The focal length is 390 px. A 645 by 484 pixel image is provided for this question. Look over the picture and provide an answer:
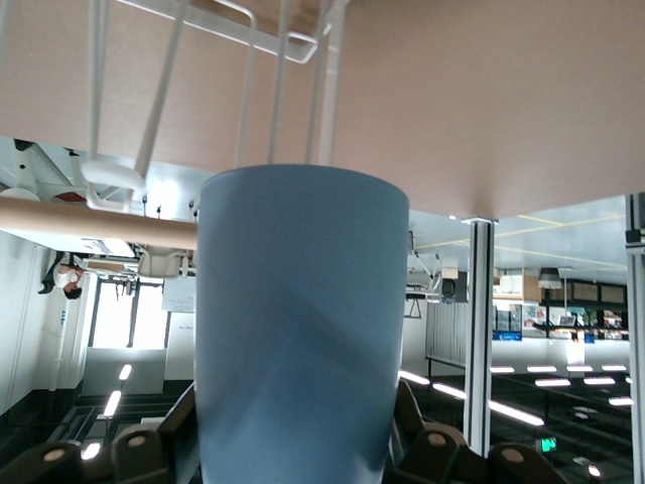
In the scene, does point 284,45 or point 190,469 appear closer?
point 190,469

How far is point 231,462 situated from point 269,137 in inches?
15.11

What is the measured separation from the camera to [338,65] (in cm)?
29.0

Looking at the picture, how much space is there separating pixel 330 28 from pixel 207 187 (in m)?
0.199

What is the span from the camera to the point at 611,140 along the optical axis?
16.44 inches

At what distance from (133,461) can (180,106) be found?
0.377 m

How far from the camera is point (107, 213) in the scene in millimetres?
176

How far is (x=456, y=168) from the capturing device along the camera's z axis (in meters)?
0.541

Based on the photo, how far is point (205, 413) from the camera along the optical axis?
11.7 cm

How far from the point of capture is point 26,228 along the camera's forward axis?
6.38 inches

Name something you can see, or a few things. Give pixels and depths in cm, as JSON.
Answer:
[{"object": "light-blue cup", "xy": [299, 323], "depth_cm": 10.4}]

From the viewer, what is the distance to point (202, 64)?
0.323 m

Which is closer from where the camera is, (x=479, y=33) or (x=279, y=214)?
(x=279, y=214)

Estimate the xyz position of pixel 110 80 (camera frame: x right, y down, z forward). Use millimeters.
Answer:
(-199, -154, 359)

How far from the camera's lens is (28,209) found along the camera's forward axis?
0.162 metres

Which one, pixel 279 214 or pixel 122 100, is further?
pixel 122 100

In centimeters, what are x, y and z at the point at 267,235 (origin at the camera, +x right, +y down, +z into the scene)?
(-1.5, -0.3, 10.3)

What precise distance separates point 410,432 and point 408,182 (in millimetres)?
537
